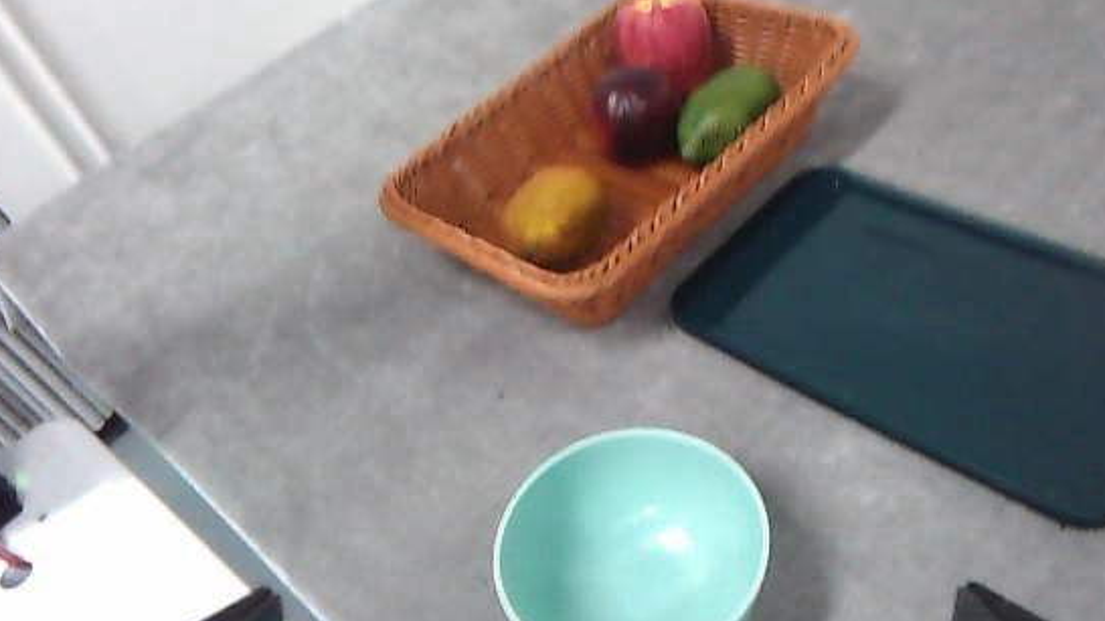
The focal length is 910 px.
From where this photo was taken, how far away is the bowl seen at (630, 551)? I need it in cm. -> 44 centimetres.
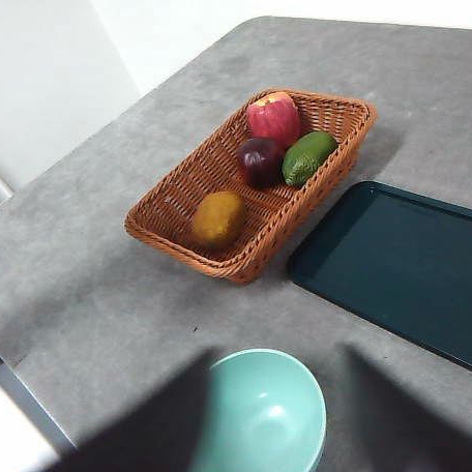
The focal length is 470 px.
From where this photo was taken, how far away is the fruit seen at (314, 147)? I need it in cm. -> 54 centimetres.
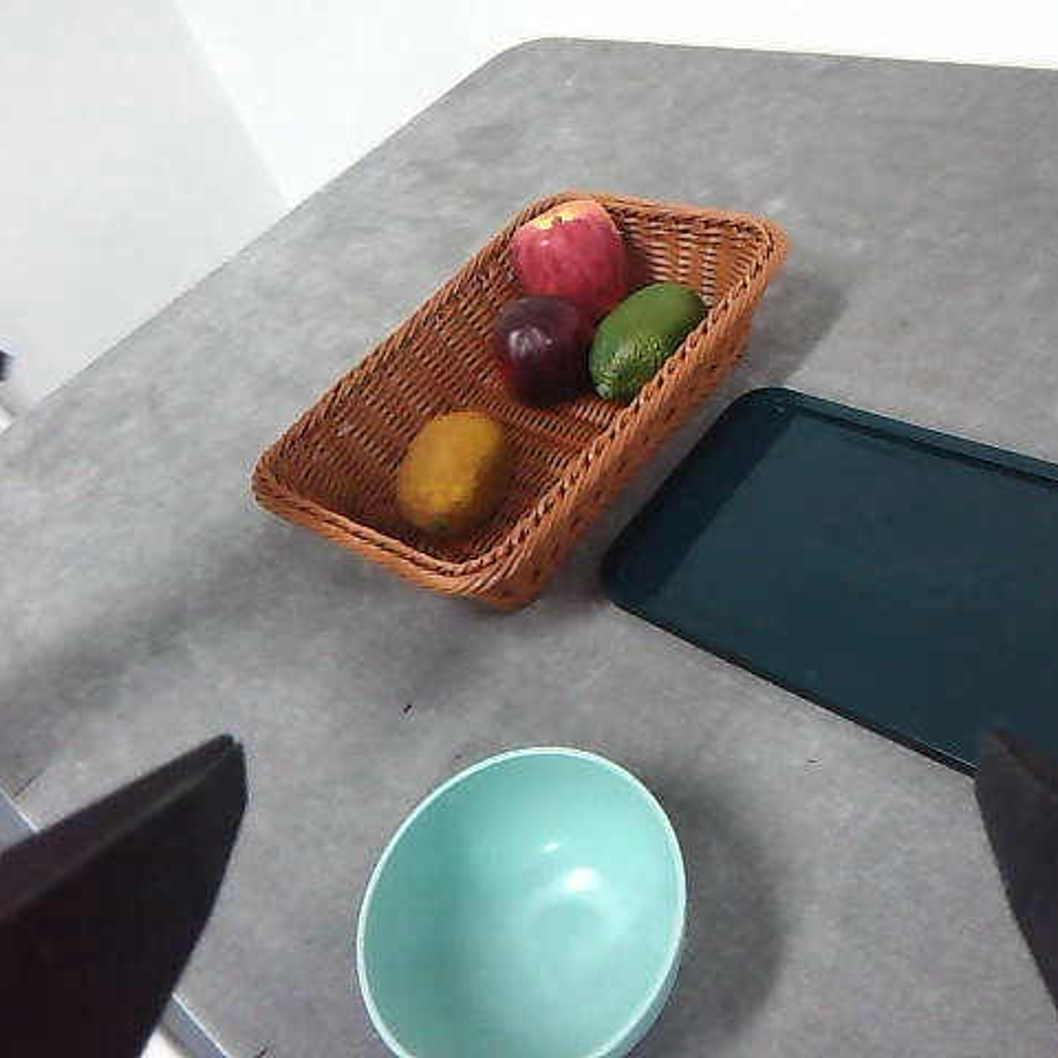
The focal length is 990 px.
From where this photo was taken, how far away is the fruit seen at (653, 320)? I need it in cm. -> 54 centimetres.
